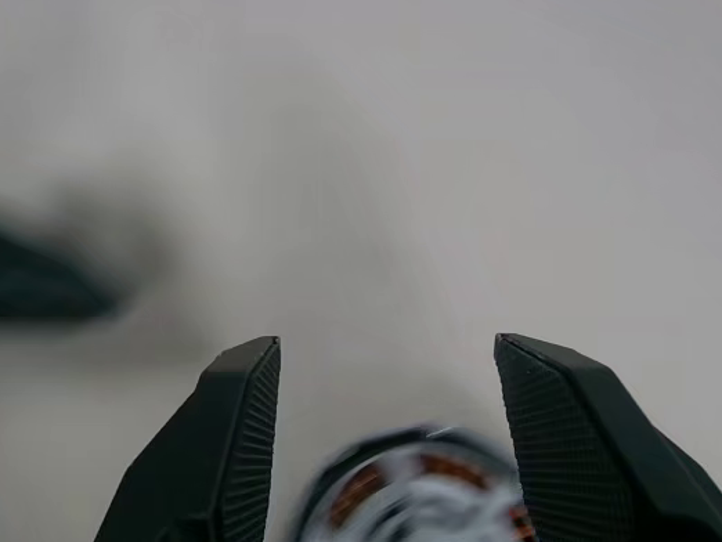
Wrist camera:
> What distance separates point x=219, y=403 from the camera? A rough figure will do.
About 7 centimetres
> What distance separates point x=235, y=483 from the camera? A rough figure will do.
About 6 centimetres
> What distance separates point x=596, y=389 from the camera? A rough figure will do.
About 7 centimetres
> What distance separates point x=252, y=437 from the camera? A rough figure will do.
About 7 centimetres
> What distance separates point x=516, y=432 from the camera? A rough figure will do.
About 9 centimetres
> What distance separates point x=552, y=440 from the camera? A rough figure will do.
About 8 centimetres
